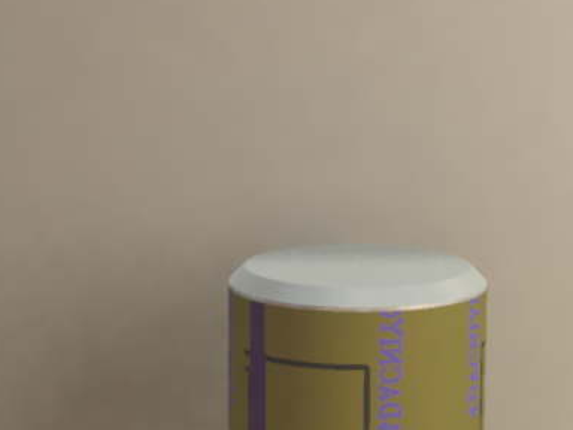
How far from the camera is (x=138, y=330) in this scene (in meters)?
0.495

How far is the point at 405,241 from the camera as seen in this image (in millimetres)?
490

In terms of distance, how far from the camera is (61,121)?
0.485m

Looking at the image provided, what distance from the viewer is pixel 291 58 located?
0.482 m

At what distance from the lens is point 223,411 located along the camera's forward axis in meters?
0.499

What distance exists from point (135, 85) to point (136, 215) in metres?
0.037

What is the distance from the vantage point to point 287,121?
1.591 ft

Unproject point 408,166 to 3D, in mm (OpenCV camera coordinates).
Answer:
(35, -14, 487)

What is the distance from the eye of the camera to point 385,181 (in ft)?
1.600

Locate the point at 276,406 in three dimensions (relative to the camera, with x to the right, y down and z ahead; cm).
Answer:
(-0.2, 4.7, 41.1)

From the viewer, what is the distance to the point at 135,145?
0.486 meters

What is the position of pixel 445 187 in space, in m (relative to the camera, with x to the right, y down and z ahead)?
(0.046, -0.008, 0.488)

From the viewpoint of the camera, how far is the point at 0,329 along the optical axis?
495mm
